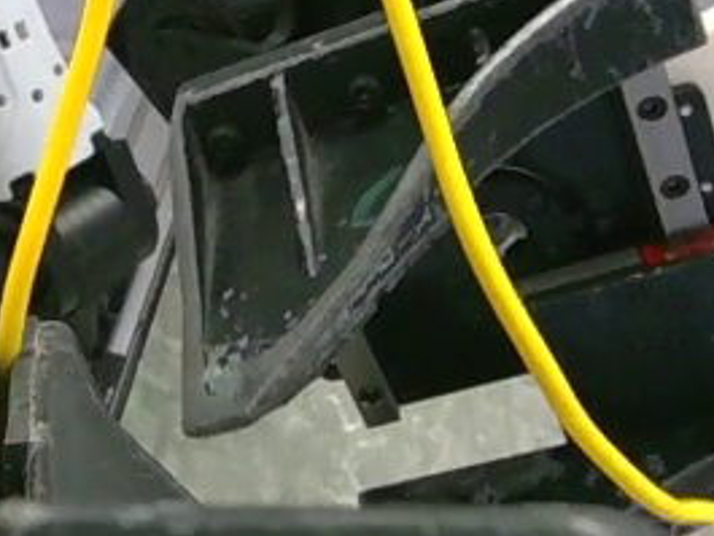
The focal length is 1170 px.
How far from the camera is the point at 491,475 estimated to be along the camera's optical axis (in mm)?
297

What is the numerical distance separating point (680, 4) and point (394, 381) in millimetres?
118

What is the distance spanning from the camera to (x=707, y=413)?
29.3 cm

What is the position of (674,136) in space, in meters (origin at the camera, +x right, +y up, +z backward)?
(0.064, 0.028, -0.266)

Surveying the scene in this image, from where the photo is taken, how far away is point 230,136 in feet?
0.79

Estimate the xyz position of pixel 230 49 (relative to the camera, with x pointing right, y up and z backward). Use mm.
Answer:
(-39, 66, -355)

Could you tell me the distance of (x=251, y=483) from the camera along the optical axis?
61.1 cm

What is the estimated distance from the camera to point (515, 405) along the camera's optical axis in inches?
26.91

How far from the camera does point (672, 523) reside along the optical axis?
0.928 ft

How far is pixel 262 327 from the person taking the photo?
0.679 feet

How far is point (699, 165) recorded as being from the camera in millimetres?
274

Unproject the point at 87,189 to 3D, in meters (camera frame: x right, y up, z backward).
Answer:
(-0.124, 0.036, -0.528)

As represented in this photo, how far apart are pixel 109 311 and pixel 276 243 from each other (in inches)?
17.18

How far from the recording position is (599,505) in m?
0.29
